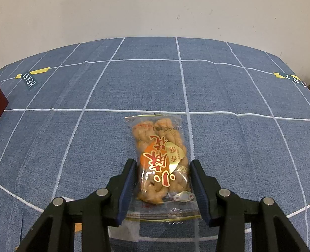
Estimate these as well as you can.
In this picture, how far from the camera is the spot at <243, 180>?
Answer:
Looks like 11.3 cm.
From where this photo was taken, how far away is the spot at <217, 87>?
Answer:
It's roughly 19.4 cm from the lens.
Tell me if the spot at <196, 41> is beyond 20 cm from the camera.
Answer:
Yes.
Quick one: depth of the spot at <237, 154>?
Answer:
Close to 13.0 cm.
